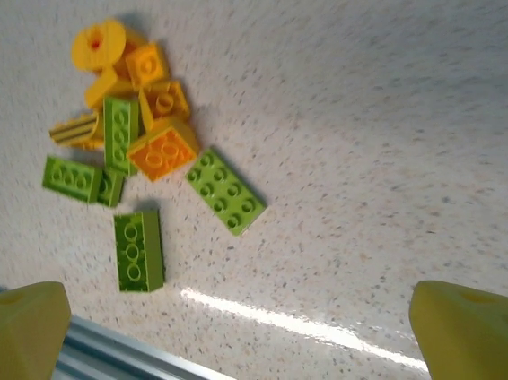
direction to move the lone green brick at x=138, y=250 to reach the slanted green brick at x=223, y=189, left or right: right
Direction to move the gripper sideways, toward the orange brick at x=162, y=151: left.
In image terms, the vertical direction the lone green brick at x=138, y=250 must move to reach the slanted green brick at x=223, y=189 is up.
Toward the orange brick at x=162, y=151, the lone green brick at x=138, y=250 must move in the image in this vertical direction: up.
